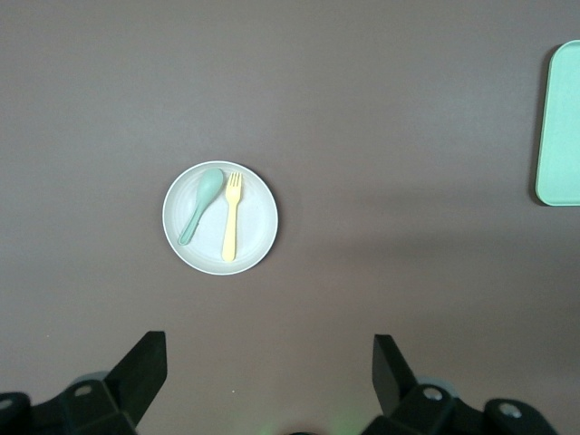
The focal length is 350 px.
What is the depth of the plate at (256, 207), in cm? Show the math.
Physical size ≈ 20.0 cm
Edges: (163, 225), (276, 210)
Size in the image = sqrt((276 - 163)^2 + (225 - 210)^2) = 114 px
Distance from the camera = focal length * physical size / size in the image = 350 * 20.0 / 114 = 61.4 cm
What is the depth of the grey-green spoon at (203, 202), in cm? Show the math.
Physical size ≈ 14.2 cm
Edges: (189, 242), (216, 169)
Size in the image = sqrt((216 - 189)^2 + (242 - 169)^2) = 78 px
Distance from the camera = focal length * physical size / size in the image = 350 * 14.2 / 78 = 63.7 cm
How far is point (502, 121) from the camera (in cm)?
58.8
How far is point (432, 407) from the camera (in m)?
0.098
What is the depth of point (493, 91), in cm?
58.0
